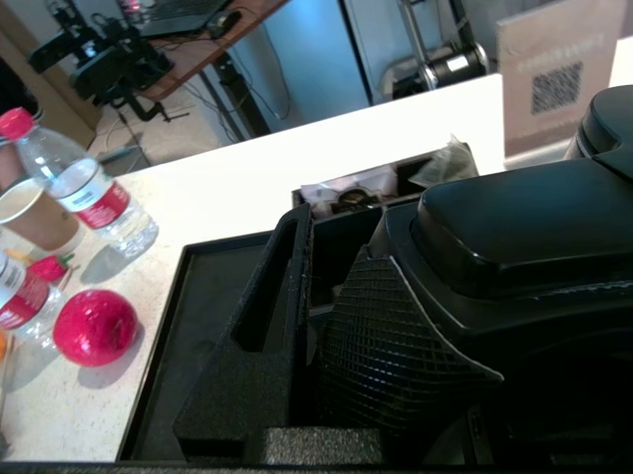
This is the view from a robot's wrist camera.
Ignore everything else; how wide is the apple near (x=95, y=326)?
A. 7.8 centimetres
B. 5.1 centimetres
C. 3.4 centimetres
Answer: A.
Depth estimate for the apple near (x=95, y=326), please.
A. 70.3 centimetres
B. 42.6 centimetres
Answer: B.
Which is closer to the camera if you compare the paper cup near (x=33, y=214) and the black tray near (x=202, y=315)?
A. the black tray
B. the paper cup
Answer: A.
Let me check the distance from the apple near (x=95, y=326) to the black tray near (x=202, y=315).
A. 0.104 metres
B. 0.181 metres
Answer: A.
